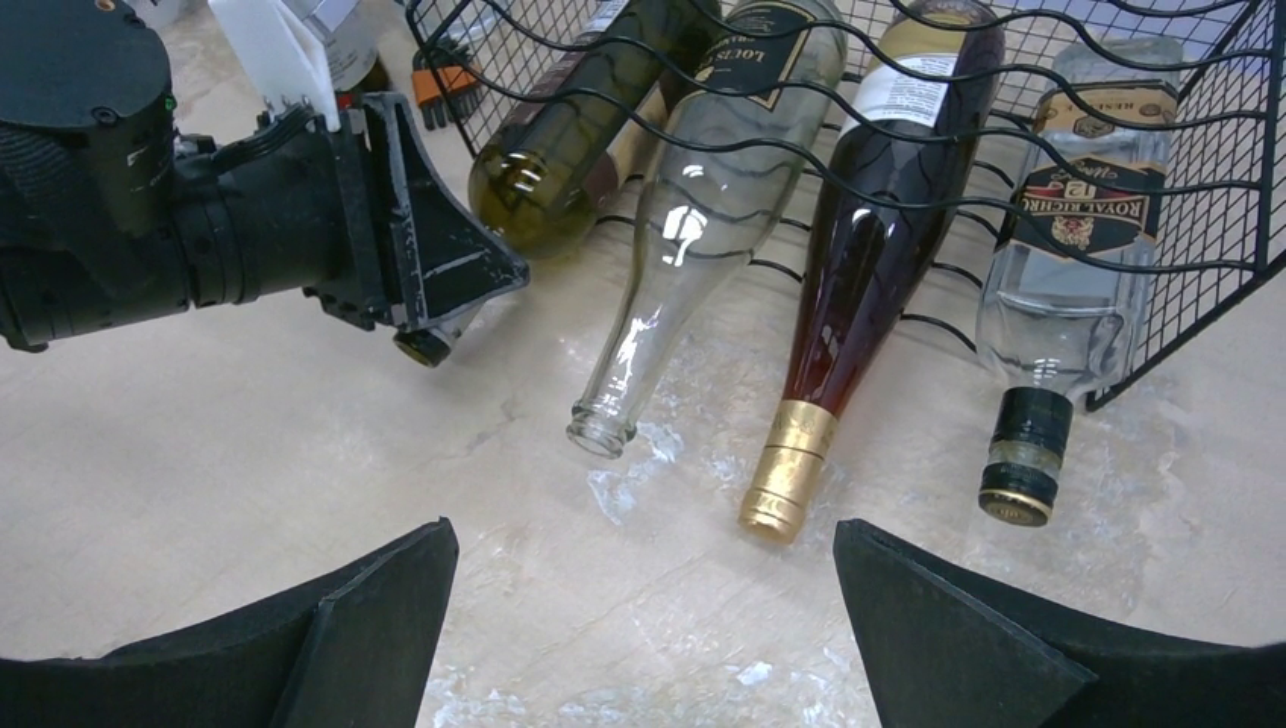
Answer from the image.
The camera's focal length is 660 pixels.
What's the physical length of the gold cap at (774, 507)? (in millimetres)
Around 65 millimetres.
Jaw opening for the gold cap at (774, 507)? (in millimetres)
Around 27 millimetres.
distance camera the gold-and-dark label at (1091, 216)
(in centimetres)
Around 30.5 centimetres.
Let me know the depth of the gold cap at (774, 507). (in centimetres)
Around 29.8 centimetres.
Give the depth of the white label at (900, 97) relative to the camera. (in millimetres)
Around 347 millimetres.
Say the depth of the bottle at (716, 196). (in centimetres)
Around 34.2 centimetres.
